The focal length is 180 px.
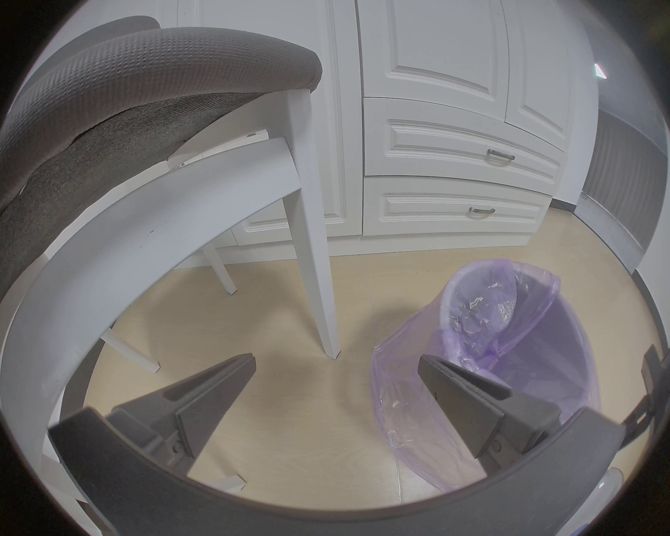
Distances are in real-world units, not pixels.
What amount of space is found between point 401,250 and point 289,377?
1.647 feet

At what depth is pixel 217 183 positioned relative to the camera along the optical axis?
0.072 metres

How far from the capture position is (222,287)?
54.0 cm

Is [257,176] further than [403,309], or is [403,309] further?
[403,309]

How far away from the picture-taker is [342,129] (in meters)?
0.339

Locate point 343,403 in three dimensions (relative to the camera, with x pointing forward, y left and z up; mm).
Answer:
(293, -16, -254)

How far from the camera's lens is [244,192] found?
0.287 ft

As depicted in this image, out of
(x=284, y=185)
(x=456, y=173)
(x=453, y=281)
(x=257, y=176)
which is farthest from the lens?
(x=456, y=173)

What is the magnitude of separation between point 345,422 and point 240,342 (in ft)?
0.986

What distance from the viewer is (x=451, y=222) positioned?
1.669 feet

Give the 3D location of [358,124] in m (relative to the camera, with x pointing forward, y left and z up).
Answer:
(0.331, -0.053, 0.319)

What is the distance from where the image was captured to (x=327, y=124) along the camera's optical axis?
331 millimetres

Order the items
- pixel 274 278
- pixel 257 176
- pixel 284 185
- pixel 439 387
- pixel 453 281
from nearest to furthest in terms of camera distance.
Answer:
1. pixel 439 387
2. pixel 257 176
3. pixel 284 185
4. pixel 453 281
5. pixel 274 278

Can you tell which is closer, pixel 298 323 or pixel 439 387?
pixel 439 387

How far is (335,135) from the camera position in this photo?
0.348m

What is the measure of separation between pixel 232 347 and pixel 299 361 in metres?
0.177

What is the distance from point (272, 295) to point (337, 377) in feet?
0.958

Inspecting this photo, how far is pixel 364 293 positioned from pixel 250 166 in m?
0.439

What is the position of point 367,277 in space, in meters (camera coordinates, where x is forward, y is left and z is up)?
(0.530, -0.097, -0.023)

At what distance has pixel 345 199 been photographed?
462 mm

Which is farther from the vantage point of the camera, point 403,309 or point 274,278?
point 274,278

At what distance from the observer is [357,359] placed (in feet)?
1.175

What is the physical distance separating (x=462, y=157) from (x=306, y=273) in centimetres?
50.2
